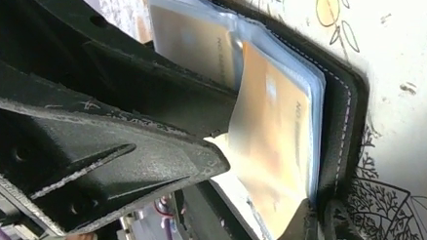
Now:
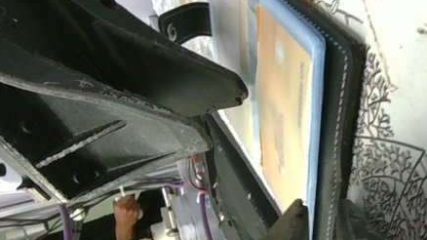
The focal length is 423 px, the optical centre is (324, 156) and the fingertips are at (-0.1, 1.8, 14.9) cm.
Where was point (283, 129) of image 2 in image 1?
[278, 162]
